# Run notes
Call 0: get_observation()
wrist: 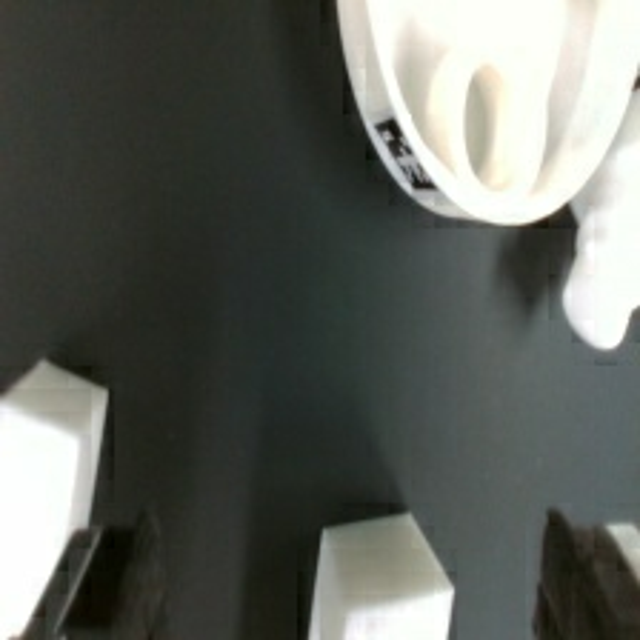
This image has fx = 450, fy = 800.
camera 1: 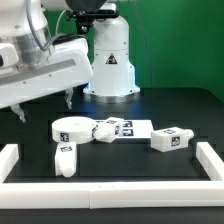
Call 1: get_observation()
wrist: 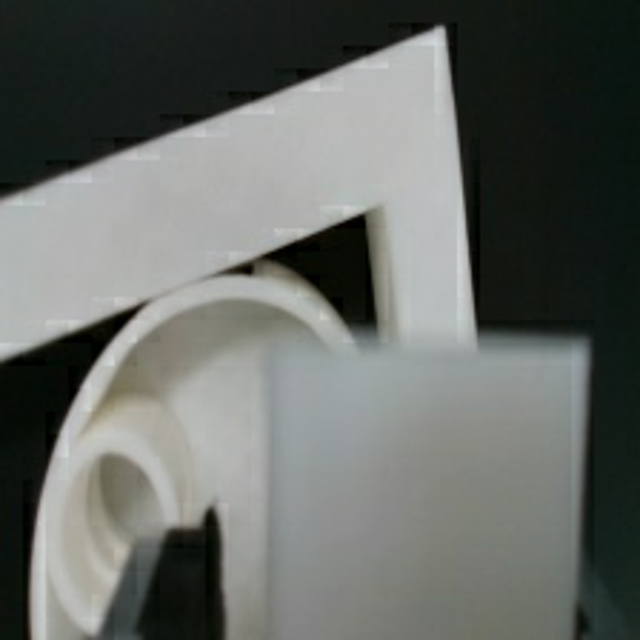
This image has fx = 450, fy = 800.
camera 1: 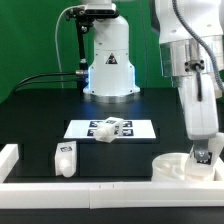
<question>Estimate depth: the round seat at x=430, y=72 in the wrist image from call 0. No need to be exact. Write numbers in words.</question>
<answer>Six inches</answer>
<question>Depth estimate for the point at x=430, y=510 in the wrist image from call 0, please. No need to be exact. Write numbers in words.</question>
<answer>Seven inches</answer>
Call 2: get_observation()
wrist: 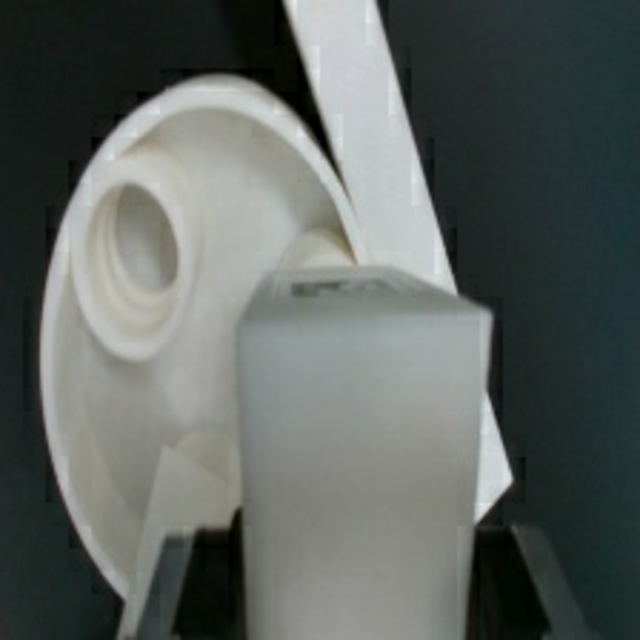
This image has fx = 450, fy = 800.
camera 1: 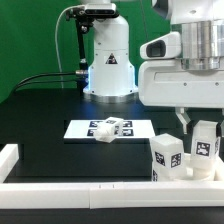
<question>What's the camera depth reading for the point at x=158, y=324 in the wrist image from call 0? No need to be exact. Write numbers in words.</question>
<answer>Six inches</answer>
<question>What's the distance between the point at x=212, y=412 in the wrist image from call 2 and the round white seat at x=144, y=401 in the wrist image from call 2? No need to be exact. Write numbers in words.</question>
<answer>One inch</answer>
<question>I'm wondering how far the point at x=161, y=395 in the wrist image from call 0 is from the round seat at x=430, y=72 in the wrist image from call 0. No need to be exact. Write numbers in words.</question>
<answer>Four inches</answer>
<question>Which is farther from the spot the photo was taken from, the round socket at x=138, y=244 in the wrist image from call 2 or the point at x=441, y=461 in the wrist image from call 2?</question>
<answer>The round socket at x=138, y=244 in the wrist image from call 2</answer>
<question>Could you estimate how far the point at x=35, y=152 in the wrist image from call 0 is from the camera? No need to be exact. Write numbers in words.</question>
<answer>Six inches</answer>
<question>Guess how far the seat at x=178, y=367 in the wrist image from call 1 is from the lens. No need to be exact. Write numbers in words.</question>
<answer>Five inches</answer>
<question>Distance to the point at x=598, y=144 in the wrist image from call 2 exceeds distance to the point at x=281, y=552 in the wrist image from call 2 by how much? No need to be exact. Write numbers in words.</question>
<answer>Four inches</answer>
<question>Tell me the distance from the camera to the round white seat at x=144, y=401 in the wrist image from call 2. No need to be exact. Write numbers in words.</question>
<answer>Six inches</answer>
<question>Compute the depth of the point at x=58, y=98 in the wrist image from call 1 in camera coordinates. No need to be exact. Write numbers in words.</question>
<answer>Five inches</answer>
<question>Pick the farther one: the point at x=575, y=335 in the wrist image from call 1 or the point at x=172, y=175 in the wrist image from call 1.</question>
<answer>The point at x=575, y=335 in the wrist image from call 1</answer>
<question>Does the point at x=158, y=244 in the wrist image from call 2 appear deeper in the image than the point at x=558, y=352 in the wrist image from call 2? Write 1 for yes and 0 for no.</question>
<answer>0</answer>
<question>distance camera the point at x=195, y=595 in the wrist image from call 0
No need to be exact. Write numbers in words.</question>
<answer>Six inches</answer>
